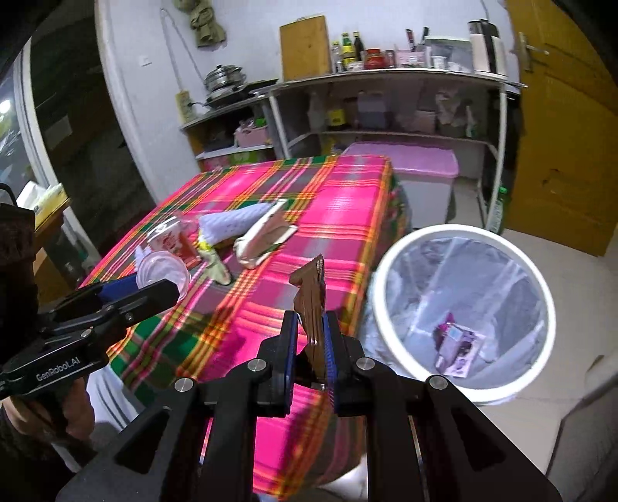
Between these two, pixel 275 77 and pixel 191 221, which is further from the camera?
pixel 275 77

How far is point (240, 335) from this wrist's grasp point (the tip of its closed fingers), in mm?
111

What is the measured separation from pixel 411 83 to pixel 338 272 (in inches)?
50.49

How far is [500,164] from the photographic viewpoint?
0.641 metres

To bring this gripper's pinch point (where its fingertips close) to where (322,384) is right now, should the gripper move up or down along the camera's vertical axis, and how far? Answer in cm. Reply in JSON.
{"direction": "down", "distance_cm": 2.2}

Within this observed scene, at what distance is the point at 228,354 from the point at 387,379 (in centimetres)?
16.9

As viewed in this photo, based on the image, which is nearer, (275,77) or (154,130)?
(154,130)

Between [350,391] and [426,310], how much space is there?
351 mm

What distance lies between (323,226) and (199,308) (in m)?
0.189

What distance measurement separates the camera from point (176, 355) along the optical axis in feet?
0.670

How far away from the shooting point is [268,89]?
2.899 ft

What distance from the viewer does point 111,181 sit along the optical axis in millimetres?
2263

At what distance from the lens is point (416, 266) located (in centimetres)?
32.0

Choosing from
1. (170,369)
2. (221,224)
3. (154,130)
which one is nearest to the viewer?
(170,369)

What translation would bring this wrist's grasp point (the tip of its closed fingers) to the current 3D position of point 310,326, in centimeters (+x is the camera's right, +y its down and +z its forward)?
(0.0, -0.3, -1.4)

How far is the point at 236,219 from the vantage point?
0.295 meters

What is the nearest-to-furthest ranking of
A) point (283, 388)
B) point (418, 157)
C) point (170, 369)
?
point (283, 388) → point (170, 369) → point (418, 157)

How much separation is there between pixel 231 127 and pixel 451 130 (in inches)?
49.36

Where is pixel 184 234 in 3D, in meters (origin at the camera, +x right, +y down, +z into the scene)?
(-0.163, -0.033, 0.284)

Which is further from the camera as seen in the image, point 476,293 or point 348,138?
point 348,138

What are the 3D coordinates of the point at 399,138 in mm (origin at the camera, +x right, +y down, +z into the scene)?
(482, -635, 1067)

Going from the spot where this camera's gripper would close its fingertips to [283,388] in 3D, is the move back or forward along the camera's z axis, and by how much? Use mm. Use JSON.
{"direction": "back", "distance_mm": 58}

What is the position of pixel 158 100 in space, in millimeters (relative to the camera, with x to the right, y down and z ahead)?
(-928, -988, 1011)

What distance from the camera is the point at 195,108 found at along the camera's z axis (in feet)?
4.105

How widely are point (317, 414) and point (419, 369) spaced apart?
97mm

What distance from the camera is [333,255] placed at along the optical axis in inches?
10.56

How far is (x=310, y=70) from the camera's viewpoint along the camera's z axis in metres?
1.043
